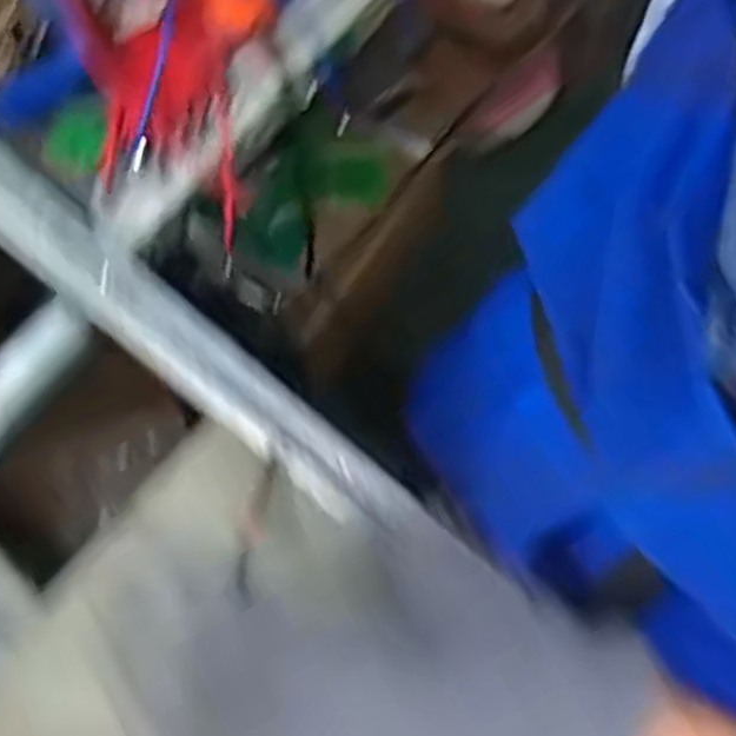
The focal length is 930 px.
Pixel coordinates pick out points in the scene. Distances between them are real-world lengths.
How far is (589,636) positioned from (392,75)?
90.8 cm

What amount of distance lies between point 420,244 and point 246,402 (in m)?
0.839

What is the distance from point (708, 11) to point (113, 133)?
0.467m

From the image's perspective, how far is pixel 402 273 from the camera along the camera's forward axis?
1442 mm

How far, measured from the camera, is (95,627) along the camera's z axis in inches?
23.12

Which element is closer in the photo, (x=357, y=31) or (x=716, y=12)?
(x=716, y=12)

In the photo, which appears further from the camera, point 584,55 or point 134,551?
point 584,55

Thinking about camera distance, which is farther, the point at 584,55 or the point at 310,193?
the point at 584,55

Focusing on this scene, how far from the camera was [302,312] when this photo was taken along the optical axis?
1.070 metres

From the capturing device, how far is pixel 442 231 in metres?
1.431

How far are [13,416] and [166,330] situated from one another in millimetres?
135

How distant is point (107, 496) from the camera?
4.036 ft

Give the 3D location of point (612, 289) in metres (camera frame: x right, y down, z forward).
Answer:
(0.091, -0.030, 0.347)

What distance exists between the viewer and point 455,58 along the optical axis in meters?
1.101

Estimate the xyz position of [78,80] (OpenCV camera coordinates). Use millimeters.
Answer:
(-208, -207, 653)

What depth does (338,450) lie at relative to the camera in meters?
0.616

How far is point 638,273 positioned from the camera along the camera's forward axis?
331mm

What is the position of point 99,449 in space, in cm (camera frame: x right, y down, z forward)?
(-34.6, 10.2, 121.2)

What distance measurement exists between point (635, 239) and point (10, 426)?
51.3cm

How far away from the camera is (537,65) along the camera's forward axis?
131.9cm

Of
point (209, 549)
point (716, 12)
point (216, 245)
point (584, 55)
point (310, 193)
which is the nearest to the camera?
point (716, 12)

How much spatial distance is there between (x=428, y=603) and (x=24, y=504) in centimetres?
99.8

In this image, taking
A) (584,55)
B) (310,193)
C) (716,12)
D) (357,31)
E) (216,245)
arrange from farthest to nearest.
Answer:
(584,55) > (310,193) > (216,245) > (357,31) > (716,12)
